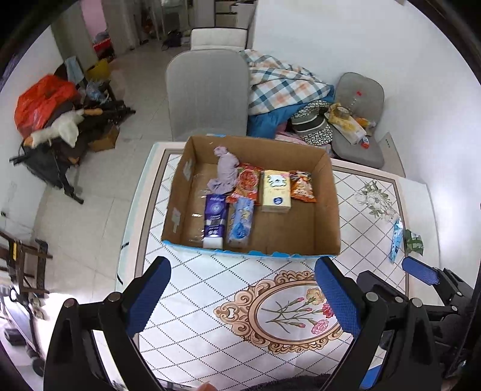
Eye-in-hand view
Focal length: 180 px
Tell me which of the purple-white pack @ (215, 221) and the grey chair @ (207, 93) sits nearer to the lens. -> purple-white pack
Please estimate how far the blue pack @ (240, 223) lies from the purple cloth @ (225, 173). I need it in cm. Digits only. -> 12.4
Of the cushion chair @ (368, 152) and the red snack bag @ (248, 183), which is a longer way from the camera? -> cushion chair
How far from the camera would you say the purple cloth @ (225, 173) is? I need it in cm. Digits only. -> 40.7
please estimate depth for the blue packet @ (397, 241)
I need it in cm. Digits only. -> 39.6
